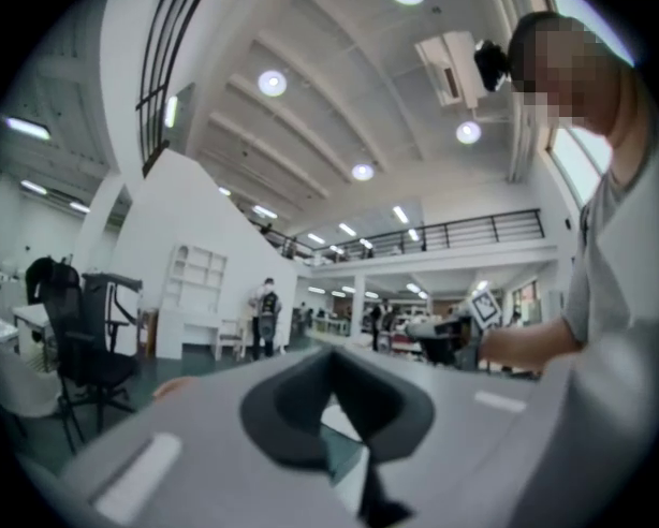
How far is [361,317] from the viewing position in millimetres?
4619

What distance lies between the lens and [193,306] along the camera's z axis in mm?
2327

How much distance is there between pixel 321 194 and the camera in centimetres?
701.6

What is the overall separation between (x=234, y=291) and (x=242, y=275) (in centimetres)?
37.2

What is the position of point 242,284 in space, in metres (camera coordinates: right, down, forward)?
(-1.819, 0.429, 3.105)

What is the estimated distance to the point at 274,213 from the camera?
322.74 inches

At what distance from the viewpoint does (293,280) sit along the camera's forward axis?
4251mm

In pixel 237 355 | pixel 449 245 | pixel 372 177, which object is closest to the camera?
pixel 237 355

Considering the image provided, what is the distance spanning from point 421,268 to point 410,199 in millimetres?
2397

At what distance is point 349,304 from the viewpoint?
27.911 feet

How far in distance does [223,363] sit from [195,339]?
32.02 inches

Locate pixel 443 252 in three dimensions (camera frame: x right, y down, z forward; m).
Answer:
(2.759, -0.287, 3.435)

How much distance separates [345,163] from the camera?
551.1 centimetres

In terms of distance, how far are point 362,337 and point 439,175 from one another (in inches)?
215.48

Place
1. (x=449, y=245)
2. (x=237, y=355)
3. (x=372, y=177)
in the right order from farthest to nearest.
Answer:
(x=372, y=177), (x=449, y=245), (x=237, y=355)

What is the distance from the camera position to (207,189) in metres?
2.684

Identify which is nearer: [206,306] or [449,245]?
[206,306]

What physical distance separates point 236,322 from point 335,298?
6.771 m

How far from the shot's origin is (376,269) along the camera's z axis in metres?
4.713

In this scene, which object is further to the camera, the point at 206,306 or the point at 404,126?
the point at 404,126

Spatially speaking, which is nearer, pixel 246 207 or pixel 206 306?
pixel 206 306

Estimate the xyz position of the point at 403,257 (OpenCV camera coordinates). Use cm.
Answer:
(198.9, -19.6, 415.4)

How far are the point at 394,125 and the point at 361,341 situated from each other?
631.4cm
